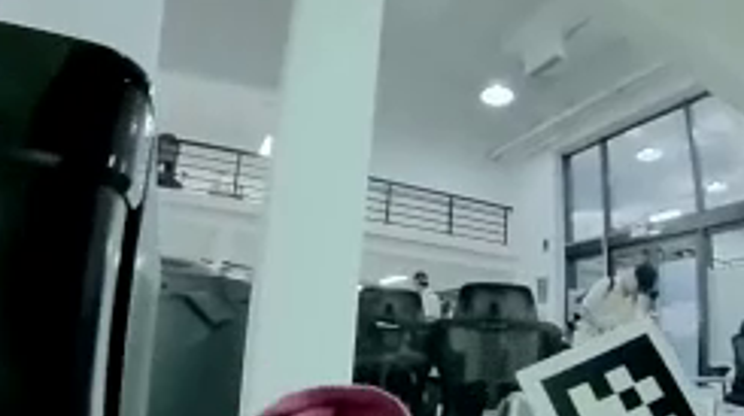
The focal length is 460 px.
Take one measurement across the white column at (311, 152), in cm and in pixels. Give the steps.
True size ≈ 21.9 cm
Edge pixels: (274, 149), (368, 158)
Apparent size = sqrt((368 - 274)^2 + (158 - 149)^2) = 94 px
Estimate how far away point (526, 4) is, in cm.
469.2
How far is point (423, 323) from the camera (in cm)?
206.0
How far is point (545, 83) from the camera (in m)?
6.076
